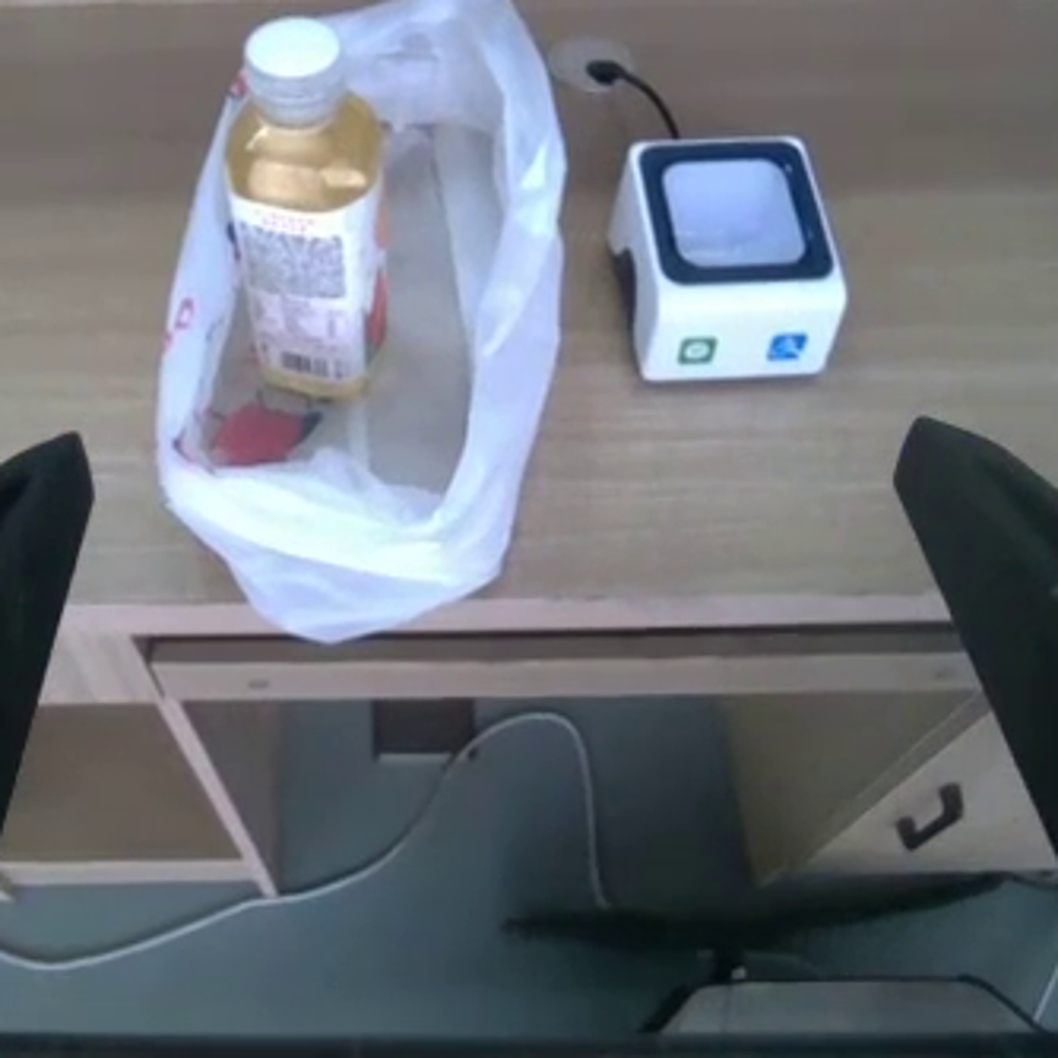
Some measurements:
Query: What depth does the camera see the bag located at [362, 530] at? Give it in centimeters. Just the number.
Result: 39
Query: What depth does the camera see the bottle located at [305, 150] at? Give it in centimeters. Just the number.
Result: 42
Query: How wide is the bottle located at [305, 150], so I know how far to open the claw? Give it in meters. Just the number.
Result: 0.06
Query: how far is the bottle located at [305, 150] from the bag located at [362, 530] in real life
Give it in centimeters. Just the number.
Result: 15
